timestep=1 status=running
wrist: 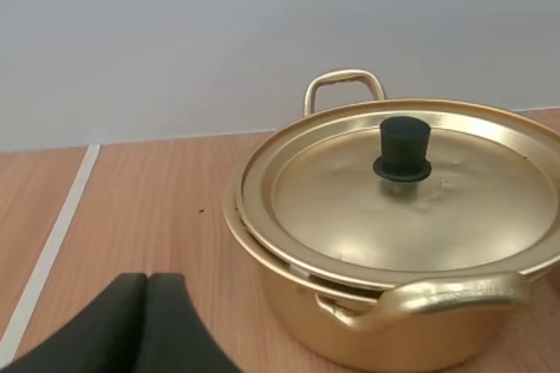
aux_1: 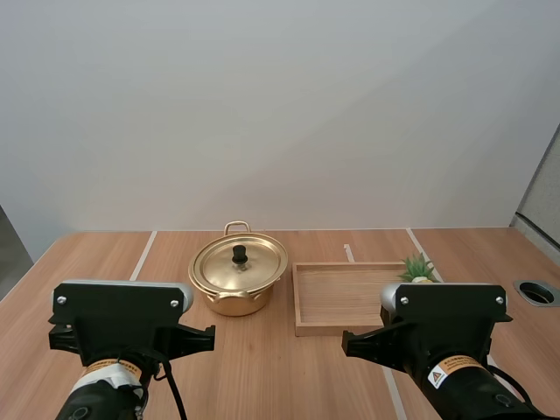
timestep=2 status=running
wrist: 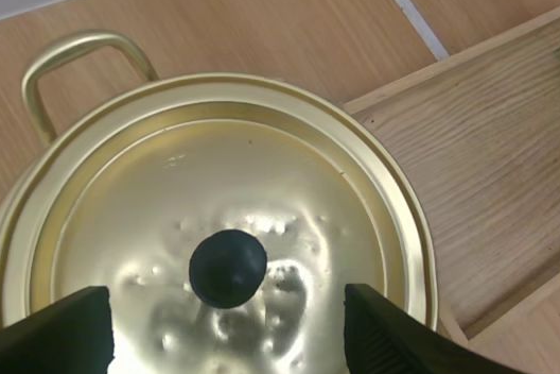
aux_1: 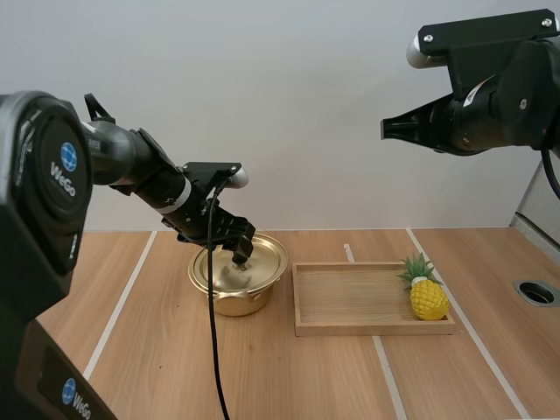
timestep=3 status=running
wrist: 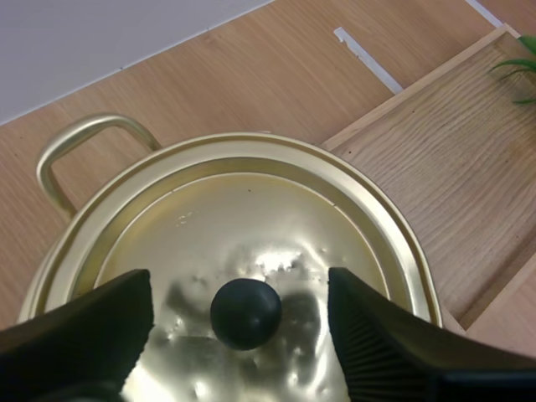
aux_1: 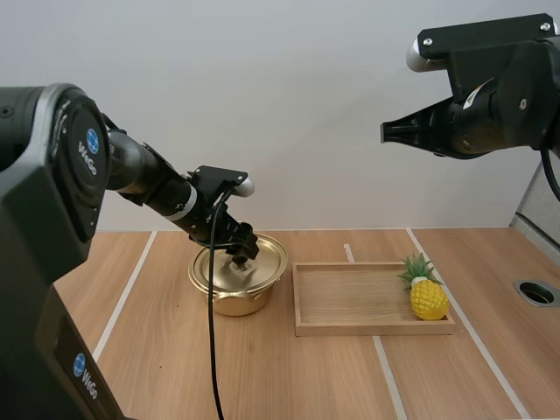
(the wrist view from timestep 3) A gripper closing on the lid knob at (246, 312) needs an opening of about 0.026 m.
